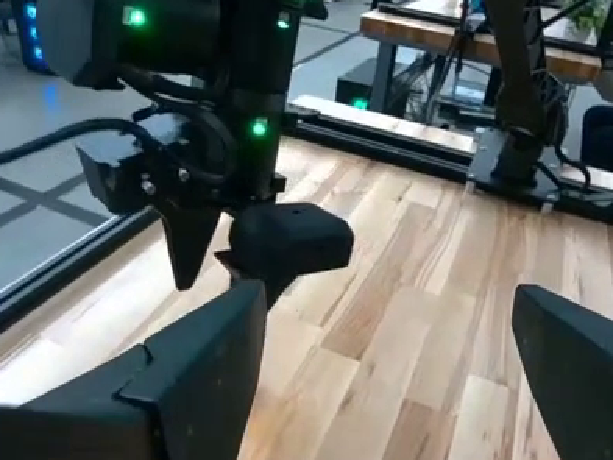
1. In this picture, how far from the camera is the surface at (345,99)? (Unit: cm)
The estimated depth of the surface at (345,99) from the camera is 216 centimetres.
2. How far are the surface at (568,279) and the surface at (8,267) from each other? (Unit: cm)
The surface at (8,267) lies at a distance from the surface at (568,279) of about 176 centimetres.
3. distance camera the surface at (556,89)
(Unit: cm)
The depth of the surface at (556,89) is 60 centimetres.
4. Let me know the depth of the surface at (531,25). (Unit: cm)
The distance from the camera to the surface at (531,25) is 49 centimetres.
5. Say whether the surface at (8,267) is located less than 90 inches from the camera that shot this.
yes
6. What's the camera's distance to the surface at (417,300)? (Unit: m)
Along the camera's viewing axis, the surface at (417,300) is 0.50 metres out.
